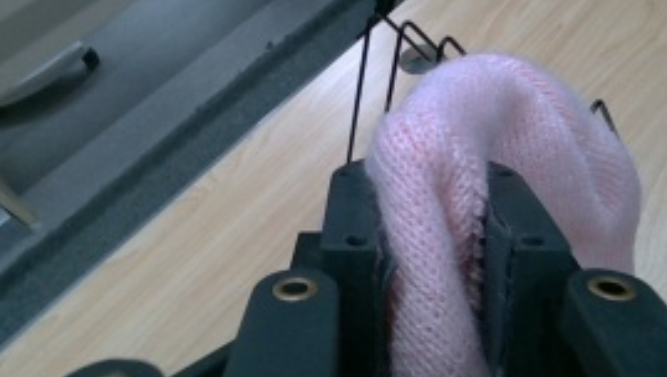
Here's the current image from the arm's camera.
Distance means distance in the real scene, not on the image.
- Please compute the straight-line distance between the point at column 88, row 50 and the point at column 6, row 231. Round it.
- 69 cm
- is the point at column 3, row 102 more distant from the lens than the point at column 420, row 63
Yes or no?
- yes
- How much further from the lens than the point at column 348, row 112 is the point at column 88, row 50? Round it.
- 125 cm
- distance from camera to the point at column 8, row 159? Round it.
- 163 cm
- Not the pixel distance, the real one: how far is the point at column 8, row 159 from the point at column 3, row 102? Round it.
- 20 cm
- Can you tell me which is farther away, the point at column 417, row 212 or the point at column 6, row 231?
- the point at column 6, row 231
